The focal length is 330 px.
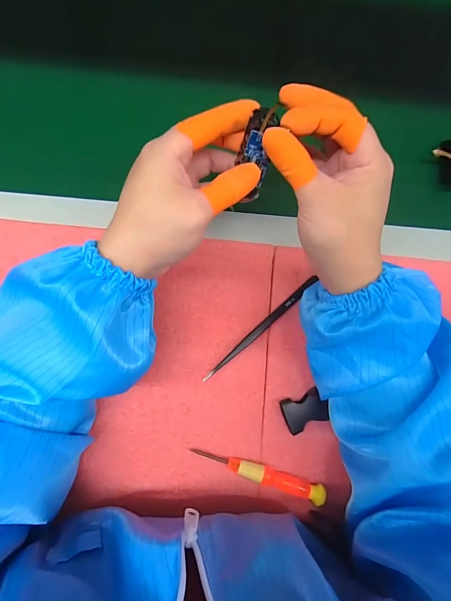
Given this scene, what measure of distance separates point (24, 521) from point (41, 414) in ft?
0.206

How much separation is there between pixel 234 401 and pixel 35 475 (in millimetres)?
155

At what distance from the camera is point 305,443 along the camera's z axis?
0.971 feet

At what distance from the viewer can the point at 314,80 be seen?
98.8cm

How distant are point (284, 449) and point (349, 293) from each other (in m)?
0.155

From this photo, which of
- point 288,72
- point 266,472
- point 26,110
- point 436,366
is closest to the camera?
point 436,366

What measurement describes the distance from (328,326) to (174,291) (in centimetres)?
13.8

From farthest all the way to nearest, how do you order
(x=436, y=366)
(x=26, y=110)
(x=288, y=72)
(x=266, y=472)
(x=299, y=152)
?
(x=26, y=110) → (x=288, y=72) → (x=266, y=472) → (x=436, y=366) → (x=299, y=152)

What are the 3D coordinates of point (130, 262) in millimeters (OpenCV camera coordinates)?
(-58, -23, 202)

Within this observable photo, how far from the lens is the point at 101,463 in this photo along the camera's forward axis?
0.282 metres

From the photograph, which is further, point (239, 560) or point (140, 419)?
point (140, 419)

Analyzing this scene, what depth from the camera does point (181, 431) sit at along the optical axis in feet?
0.944

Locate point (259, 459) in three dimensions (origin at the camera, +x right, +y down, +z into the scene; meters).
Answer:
(0.029, 0.139, 0.290)

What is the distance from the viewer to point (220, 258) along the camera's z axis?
30.4cm

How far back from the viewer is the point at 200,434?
289 millimetres

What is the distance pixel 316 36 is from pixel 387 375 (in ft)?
3.393

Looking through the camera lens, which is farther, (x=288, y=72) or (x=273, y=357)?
(x=288, y=72)

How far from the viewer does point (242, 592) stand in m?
0.193

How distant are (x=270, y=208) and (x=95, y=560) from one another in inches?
10.55

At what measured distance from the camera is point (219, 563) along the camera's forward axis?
0.210 m

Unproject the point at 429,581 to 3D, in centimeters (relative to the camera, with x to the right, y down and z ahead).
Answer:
(11.2, 15.5, 18.2)

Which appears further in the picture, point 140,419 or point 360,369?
point 140,419

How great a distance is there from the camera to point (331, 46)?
34.72 inches
